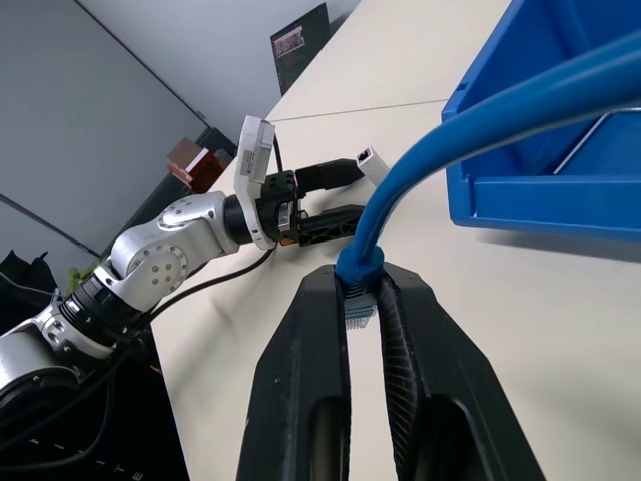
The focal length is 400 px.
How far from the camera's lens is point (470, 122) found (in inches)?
2.21

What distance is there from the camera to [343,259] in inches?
3.50

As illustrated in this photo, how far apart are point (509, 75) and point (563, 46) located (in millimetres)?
49

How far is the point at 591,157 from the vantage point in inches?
8.85

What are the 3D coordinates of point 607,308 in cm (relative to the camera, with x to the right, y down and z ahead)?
(13.5, 3.2, 18.1)

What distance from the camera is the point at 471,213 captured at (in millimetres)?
213

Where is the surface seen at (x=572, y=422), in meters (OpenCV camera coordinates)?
(0.108, 0.077, 0.165)

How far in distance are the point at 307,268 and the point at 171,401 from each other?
0.605ft

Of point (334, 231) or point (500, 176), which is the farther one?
point (334, 231)

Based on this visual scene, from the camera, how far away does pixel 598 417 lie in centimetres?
16.0

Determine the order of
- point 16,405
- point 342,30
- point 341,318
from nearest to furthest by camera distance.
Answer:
point 341,318
point 16,405
point 342,30

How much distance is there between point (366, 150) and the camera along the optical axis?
32.8 centimetres

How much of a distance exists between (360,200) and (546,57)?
182 millimetres

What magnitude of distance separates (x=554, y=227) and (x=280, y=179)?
0.728 feet

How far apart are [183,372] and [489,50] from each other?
374 mm

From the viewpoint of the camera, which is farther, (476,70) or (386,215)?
(476,70)

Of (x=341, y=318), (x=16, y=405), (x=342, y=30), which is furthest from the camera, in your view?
(x=342, y=30)

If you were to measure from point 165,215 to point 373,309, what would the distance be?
29.5 centimetres

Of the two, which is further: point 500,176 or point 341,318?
point 500,176

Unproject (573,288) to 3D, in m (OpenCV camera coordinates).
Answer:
(0.129, 0.024, 0.196)

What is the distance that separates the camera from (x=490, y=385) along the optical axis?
0.201 feet

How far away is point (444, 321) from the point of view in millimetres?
71

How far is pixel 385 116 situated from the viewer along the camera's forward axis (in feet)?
1.410
